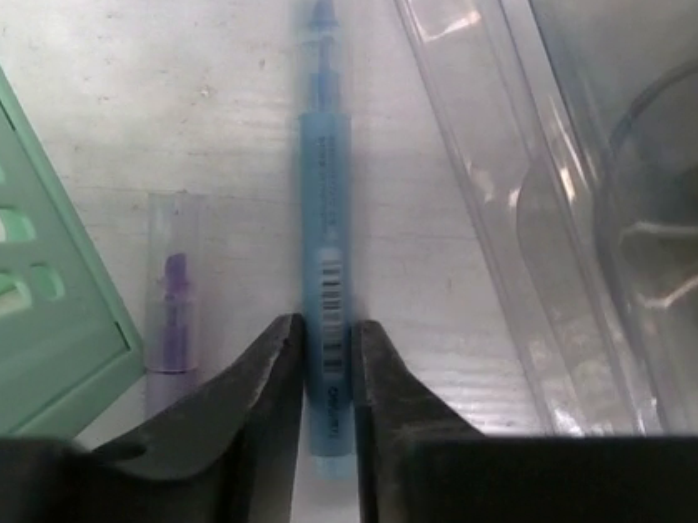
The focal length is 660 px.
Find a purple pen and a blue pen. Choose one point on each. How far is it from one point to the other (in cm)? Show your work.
Purple pen: pixel (170, 353), depth ≈ 14.3 cm
Blue pen: pixel (325, 120), depth ≈ 14.5 cm
Offset across the image ≈ 6.2 cm
Depth offset = 14.5 − 14.3 = 0.2 cm
Distance = √(offset across the image² + depth offset²) = √(6.2² + 0.2²) = 6.2 cm
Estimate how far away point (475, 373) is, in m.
0.154
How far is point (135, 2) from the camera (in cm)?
14.4
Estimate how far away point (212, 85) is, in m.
0.146
